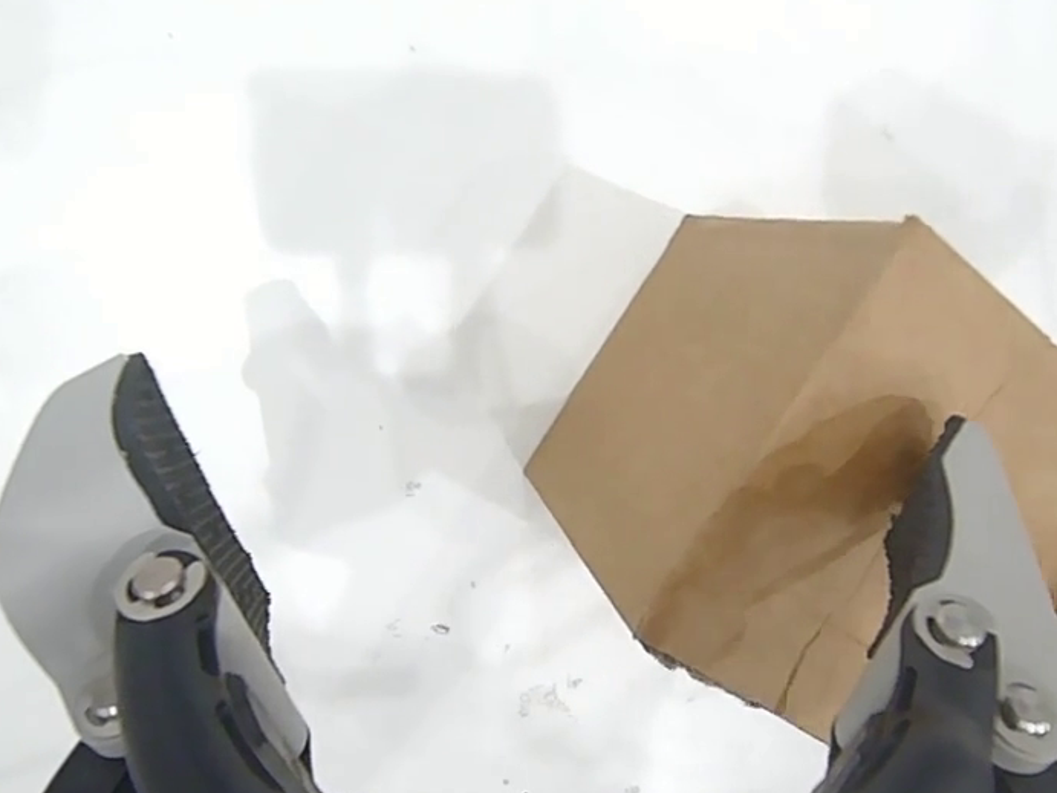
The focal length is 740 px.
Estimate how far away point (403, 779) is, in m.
0.204
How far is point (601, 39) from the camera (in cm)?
17.0
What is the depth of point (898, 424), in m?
0.118
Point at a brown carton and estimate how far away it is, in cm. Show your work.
Location: (730, 464)
Edge pixels: (673, 660), (999, 294)
Apparent size = √((999 − 673)² + (660 − 294)²) = 490 px
Actual size ≈ 8.0 cm
Distance = focal length × actual size ÷ apparent size = 740 × 8.0 ÷ 490 = 12.1 cm
